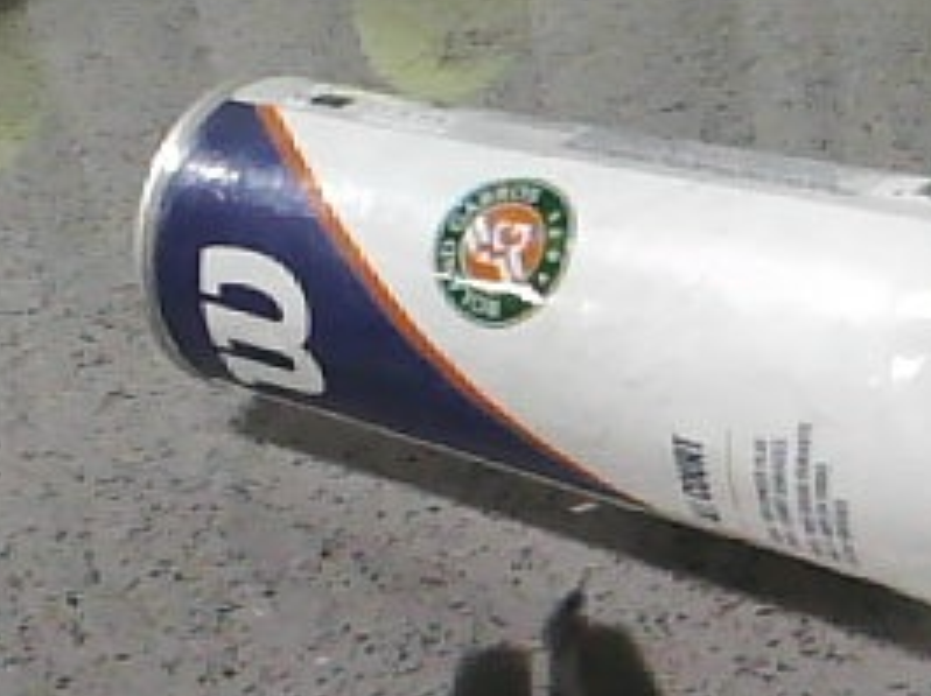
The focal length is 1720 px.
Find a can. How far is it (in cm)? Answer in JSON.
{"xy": [925, 386], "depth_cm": 26.1}
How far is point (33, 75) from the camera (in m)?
0.607
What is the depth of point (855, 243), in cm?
27.9
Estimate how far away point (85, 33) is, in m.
0.633
